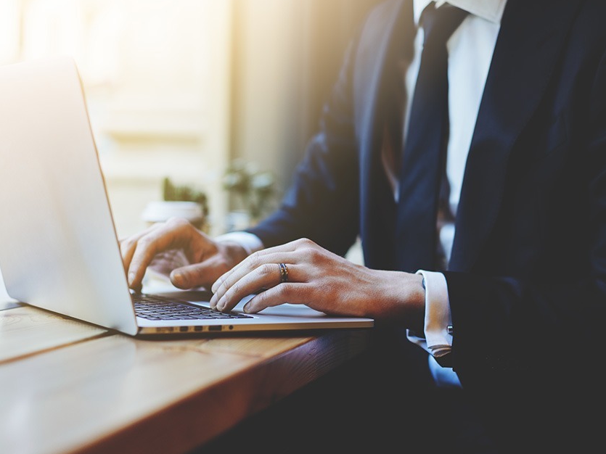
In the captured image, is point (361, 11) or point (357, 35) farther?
point (361, 11)

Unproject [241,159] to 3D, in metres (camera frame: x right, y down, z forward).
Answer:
(-0.26, -0.28, 2.37)

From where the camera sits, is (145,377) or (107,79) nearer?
(145,377)

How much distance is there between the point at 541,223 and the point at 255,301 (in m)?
0.47

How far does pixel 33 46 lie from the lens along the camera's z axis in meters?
2.15

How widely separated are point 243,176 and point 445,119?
97 cm

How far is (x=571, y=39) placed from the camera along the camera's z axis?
856 mm

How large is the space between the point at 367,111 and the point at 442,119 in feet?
0.69

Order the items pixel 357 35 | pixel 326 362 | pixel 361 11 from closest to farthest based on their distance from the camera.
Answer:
1. pixel 326 362
2. pixel 357 35
3. pixel 361 11

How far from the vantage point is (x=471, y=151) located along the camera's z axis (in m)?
0.90

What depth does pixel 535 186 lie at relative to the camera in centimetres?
86

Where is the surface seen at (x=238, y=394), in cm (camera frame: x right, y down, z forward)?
(-5, 14, 47)

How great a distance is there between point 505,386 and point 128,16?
7.51ft

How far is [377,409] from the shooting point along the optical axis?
113cm

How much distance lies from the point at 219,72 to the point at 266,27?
273 millimetres

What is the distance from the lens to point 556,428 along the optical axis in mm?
780

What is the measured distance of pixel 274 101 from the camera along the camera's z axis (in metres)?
2.34

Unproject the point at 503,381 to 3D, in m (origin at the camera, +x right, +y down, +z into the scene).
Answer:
(0.24, 0.19, 0.67)

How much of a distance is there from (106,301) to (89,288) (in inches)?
1.1

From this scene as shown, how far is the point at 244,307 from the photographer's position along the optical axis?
691 mm

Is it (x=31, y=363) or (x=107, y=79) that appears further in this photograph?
(x=107, y=79)

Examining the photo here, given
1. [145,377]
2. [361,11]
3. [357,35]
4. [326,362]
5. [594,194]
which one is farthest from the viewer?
[361,11]

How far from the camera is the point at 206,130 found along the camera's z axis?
93.6 inches
